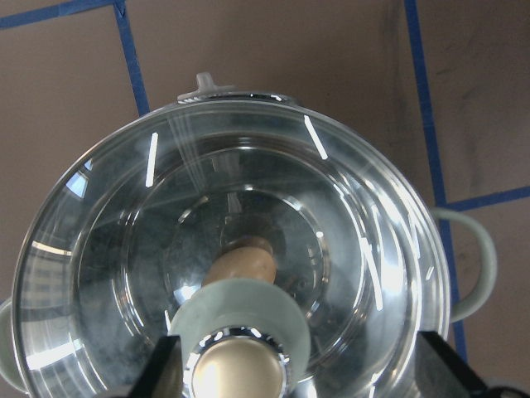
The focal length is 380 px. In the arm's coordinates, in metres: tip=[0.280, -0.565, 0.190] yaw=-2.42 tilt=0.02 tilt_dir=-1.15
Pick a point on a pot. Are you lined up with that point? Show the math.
Pot: pixel (117, 286)
Where the gripper would land: (295, 335)
Gap right in the picture ≈ -0.109 m
Gap up in the picture ≈ -0.003 m
Picture right, in the arm's axes = (cos(yaw), sin(yaw)) = (cos(-2.42), sin(-2.42)) = (-0.751, -0.661)
Picture up, in the arm's axes = (-sin(yaw), cos(yaw)) = (0.661, -0.751)
Move = gap right × picture right + gap up × picture up = -0.109 × (-0.751, -0.661) + (-0.003) × (0.661, -0.751) = (0.080, 0.074) m
Goal = tip + move = (0.280, -0.565) + (0.080, 0.074) = (0.360, -0.491) m
Length of the move = √(0.080² + 0.074²) = 0.109 m
Lined up (within 0.02 m)? 0.109 ≥ 0.02, so no
